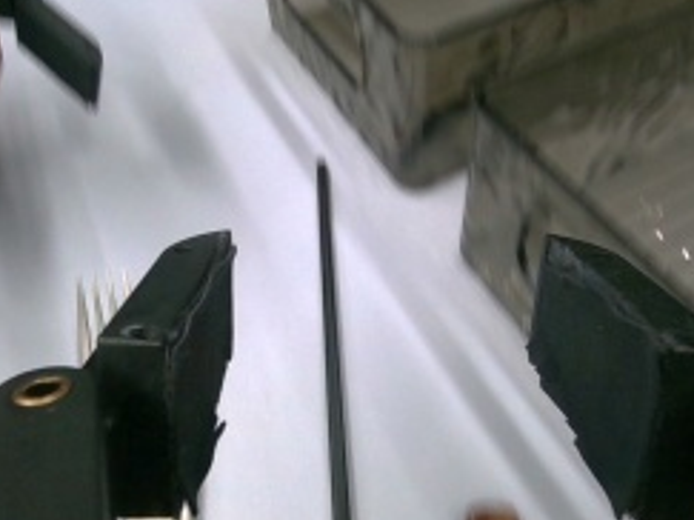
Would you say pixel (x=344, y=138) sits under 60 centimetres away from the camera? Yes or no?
yes
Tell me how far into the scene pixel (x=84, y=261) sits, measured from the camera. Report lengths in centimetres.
around 25.4 centimetres
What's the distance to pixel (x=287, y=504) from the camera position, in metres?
around 0.193 metres
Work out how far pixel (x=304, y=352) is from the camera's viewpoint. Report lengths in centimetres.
around 22.3 centimetres
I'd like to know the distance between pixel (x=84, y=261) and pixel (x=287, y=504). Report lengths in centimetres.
around 13.2 centimetres
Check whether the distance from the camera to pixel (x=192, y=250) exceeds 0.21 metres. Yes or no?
no
